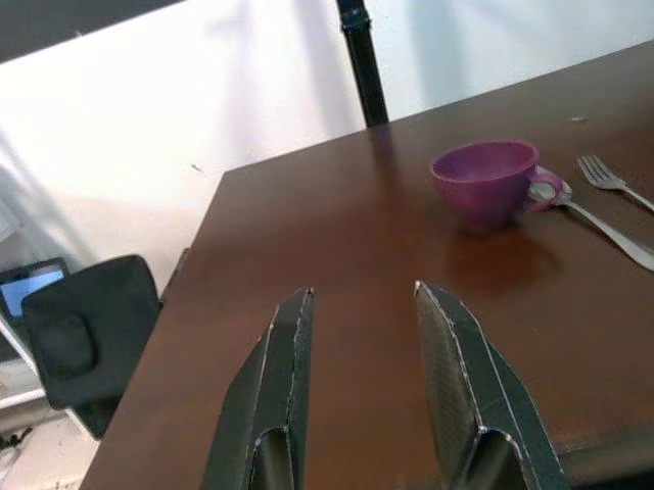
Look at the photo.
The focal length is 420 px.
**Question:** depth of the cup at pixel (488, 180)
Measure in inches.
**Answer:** 13.6

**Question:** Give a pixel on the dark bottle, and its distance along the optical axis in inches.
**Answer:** Not visible.

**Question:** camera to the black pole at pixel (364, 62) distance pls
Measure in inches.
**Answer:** 33.1

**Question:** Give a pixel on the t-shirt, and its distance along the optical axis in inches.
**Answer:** T-shirt not found.

